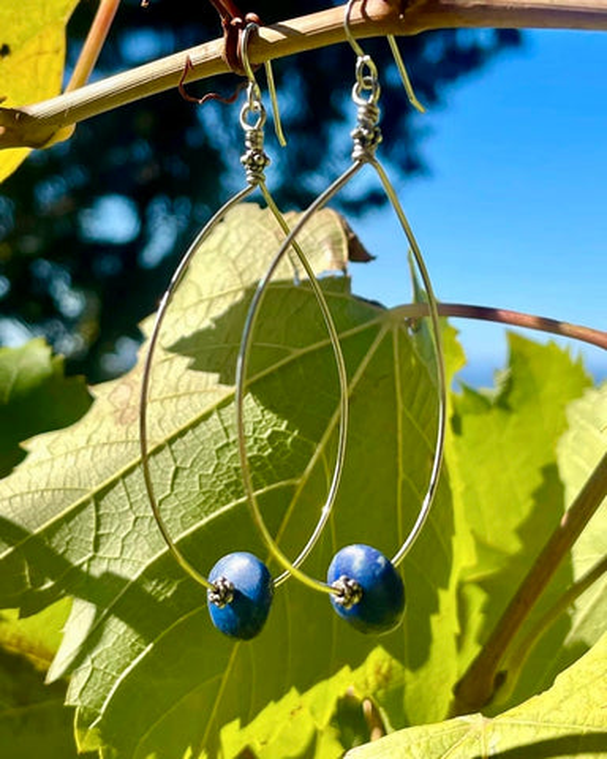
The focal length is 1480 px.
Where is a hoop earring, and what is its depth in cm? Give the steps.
Position in the image: (239, 568)
Edge pixels: (229, 634), (253, 27)
Size in pixels = sqrt((253 - 229)^2 + (634 - 27)^2) = 607 px
Actual size ≈ 7.3 cm
Distance = focal length * actual size / size in pixels = 1480 * 7.3 / 607 = 17.8 cm
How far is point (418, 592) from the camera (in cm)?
20.7
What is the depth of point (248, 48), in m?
0.17
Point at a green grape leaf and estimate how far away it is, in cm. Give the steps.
Position in the image: (508, 483)
Edge pixels: (470, 660), (530, 343)
Size in pixels = sqrt((530 - 470)^2 + (660 - 343)^2) = 323 px
Actual size ≈ 4.8 cm
Distance = focal length * actual size / size in pixels = 1480 * 4.8 / 323 = 22.0 cm
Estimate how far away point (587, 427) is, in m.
0.21
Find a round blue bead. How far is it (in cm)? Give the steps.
Position in the image: (372, 589)
Edge pixels: (348, 546), (388, 631)
Size in pixels = sqrt((388 - 348)^2 + (631 - 546)^2) = 94 px
Actual size ≈ 1.1 cm
Distance = focal length * actual size / size in pixels = 1480 * 1.1 / 94 = 17.3 cm
